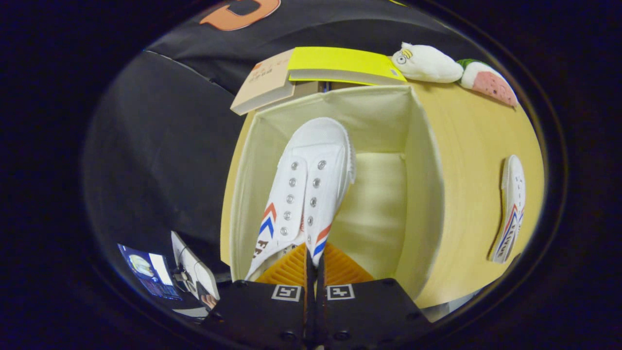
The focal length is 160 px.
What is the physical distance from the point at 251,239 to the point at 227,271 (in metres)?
0.579

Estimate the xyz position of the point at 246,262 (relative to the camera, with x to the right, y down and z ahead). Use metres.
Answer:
(-0.085, 0.118, 0.152)

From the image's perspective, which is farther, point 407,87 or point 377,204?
point 377,204

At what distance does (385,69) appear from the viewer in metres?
0.245

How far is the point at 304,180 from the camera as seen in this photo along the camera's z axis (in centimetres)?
13.4

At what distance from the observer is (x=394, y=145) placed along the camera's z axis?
21.8 cm

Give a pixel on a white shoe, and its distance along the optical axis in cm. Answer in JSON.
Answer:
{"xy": [303, 194], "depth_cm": 13.2}

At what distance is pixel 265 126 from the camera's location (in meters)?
0.186

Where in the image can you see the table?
[466, 160]

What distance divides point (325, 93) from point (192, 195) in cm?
85.0

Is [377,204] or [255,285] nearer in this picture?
[255,285]

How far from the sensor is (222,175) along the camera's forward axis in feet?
2.535

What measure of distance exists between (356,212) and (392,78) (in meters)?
0.329

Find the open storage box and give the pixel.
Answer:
[423, 194]

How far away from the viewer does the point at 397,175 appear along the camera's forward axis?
231 millimetres

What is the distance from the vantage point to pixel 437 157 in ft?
0.295

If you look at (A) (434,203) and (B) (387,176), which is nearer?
(A) (434,203)

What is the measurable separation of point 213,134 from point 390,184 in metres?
0.820

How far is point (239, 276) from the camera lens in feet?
0.443

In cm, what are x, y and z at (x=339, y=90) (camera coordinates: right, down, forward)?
(2.4, -10.2, 13.2)
